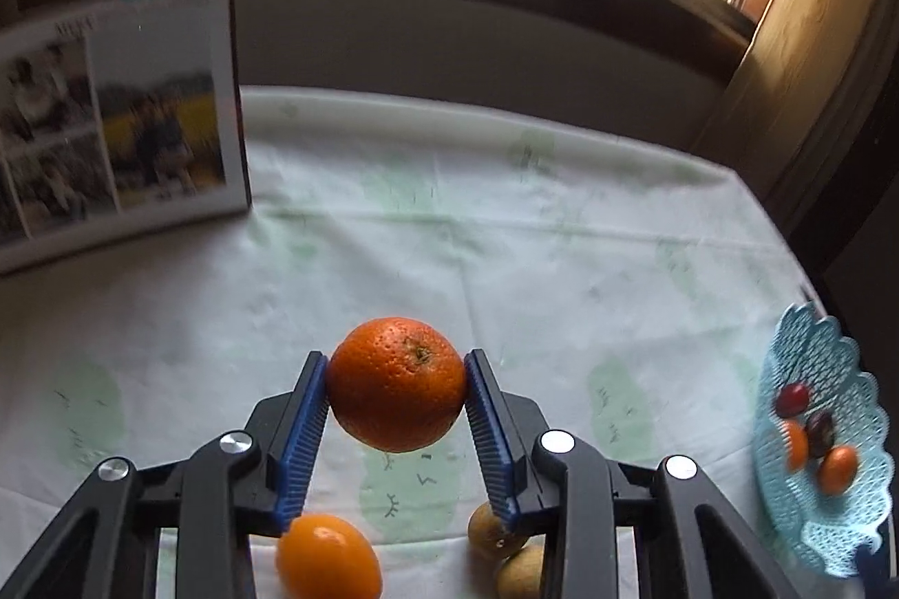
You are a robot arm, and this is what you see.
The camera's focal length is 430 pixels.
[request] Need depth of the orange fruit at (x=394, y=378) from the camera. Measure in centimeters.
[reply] 10.2 centimeters
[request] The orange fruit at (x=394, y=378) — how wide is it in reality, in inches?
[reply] 1.4 inches
